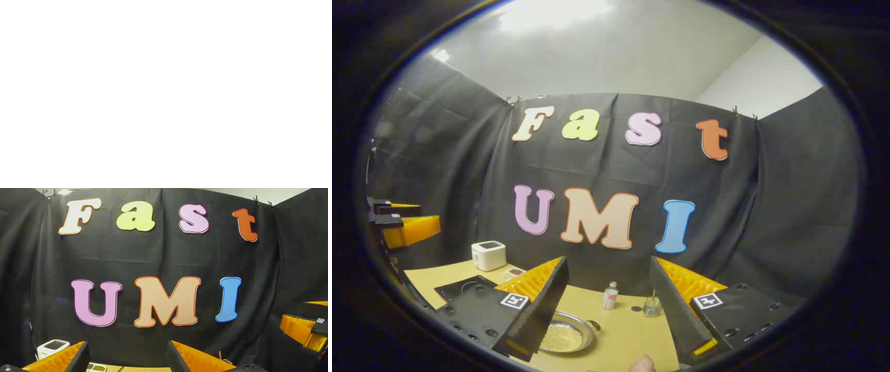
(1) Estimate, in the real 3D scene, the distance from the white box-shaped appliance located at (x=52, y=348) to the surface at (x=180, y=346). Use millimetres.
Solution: 782 millimetres
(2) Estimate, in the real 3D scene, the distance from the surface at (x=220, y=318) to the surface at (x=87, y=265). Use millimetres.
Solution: 821 millimetres
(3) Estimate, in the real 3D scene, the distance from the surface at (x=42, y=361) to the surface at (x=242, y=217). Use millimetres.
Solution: 1144 millimetres
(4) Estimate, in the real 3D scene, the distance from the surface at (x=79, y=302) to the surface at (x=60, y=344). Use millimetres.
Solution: 305 millimetres
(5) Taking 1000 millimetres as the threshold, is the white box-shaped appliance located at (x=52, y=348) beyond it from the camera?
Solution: no
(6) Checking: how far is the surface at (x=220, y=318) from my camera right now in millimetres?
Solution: 834 millimetres
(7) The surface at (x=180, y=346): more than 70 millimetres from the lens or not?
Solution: yes
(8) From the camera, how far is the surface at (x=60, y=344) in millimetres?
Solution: 646 millimetres
